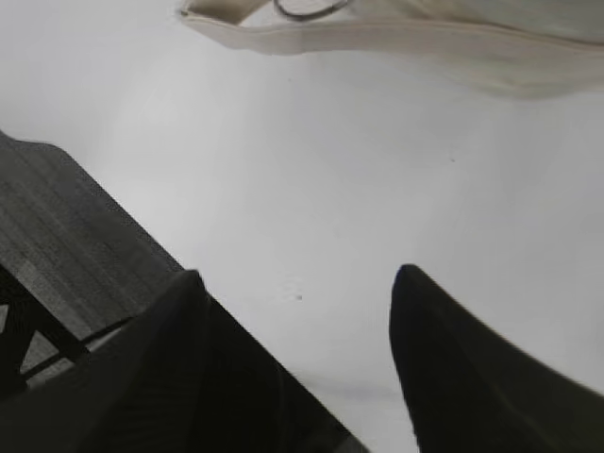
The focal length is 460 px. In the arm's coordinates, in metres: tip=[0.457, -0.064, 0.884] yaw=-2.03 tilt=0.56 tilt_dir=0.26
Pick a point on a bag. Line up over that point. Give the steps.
Bag: pixel (466, 37)
Where the gripper would land: (385, 256)
Error right in the image ≈ 0.038 m
Error up in the image ≈ 0.101 m
Image right, in the arm's axes = (cos(yaw), sin(yaw)) = (cos(-2.03), sin(-2.03)) = (-0.443, -0.896)
Image up, in the arm's axes = (-sin(yaw), cos(yaw)) = (0.896, -0.443)
Move = error right · image right + error up · image up = 0.038 · (-0.443, -0.896) + 0.101 · (0.896, -0.443) = (0.074, -0.079) m
Goal = tip + move = (0.457, -0.064) + (0.074, -0.079) = (0.531, -0.143) m
Distance to move = √(0.074² + (-0.079)²) = 0.108 m
Lined up before the move (within 0.02 m)? 0.108 ≥ 0.02, so no
